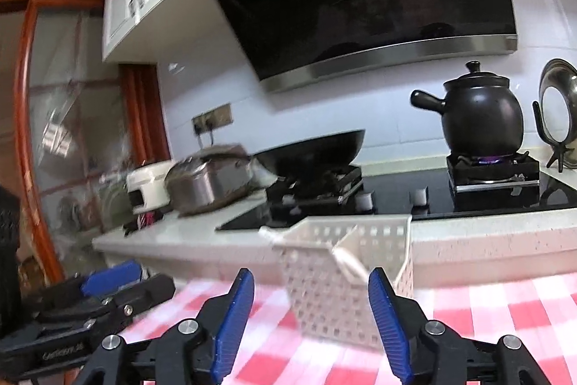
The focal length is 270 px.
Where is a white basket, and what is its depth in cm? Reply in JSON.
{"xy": [329, 257], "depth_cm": 27.7}
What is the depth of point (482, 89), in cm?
44.8
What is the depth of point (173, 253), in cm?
59.8
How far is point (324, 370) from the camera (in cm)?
27.7
